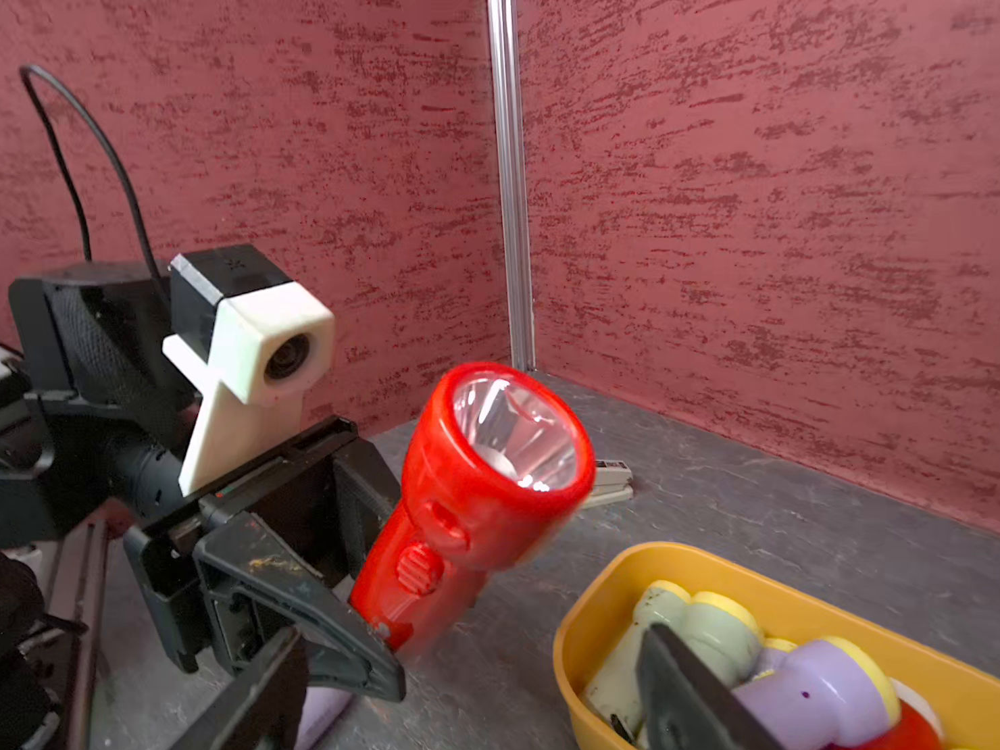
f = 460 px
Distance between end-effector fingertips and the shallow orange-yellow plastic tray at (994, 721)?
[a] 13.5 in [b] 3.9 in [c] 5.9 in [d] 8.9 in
a
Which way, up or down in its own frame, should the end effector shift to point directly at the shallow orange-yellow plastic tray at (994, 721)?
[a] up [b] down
b
